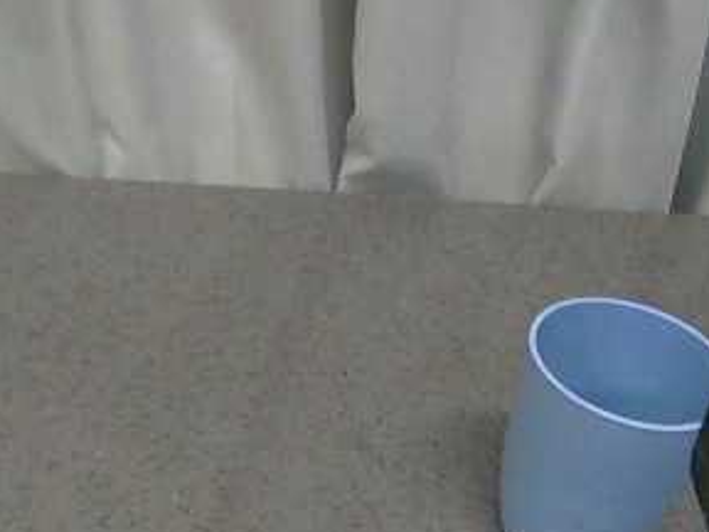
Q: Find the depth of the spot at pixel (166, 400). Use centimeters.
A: Around 49.3 cm.
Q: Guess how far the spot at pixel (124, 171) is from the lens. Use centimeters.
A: About 66.5 cm from the camera.
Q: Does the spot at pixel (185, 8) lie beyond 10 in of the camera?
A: yep
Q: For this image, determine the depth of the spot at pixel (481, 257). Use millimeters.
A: I'd say 656 mm.
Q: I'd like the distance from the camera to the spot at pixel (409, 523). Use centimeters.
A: Roughly 44.9 cm.
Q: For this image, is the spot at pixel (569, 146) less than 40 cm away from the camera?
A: nope
